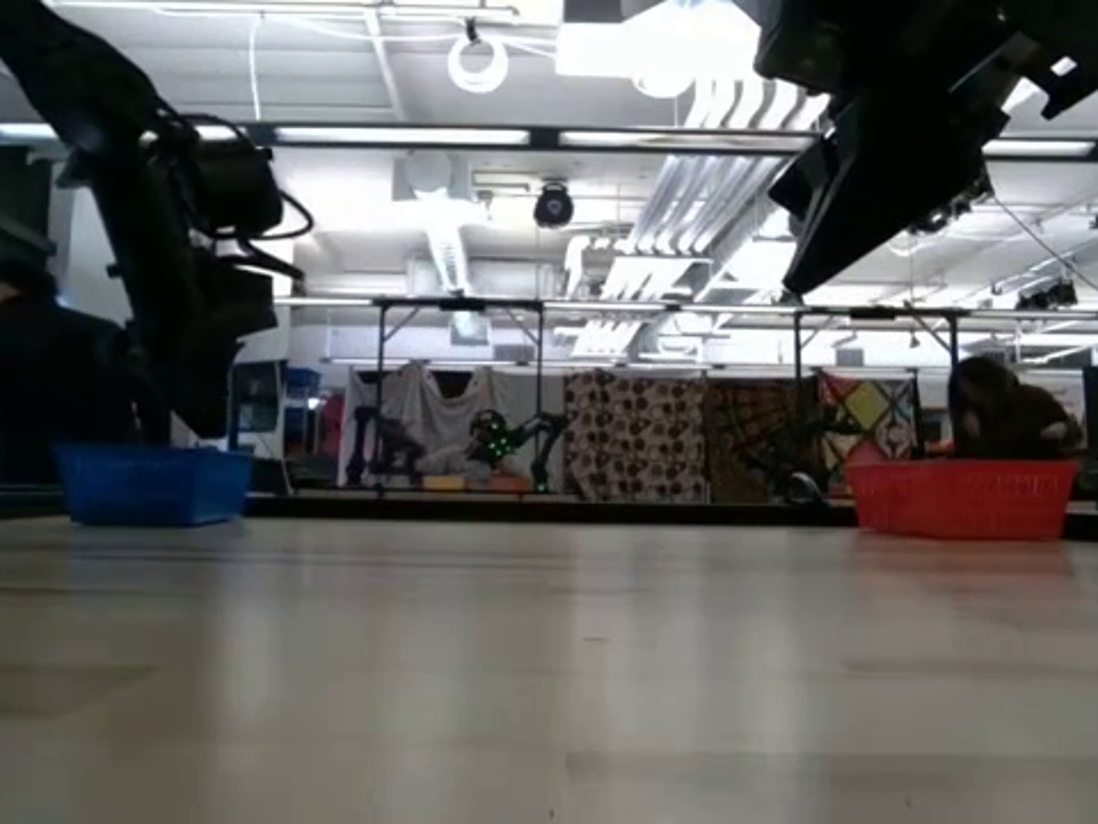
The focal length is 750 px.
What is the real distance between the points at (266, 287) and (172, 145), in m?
0.122
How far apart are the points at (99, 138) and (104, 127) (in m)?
0.017
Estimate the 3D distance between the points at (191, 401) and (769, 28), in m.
0.456
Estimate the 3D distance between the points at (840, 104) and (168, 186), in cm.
44.9
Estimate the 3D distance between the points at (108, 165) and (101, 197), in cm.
2.4
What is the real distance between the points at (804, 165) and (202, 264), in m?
0.432
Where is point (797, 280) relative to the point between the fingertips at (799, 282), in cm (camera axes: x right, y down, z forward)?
-0.2, 0.0, -0.4
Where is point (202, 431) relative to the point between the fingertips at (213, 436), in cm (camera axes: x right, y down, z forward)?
-0.9, -0.4, 0.0
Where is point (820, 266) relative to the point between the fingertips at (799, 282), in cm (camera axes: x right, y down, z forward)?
0.7, -0.6, -0.6
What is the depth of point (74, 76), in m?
0.499
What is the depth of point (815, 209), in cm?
33.9
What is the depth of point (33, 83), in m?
0.510
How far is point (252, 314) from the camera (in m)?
0.521
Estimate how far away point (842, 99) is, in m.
0.357
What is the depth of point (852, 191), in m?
0.318
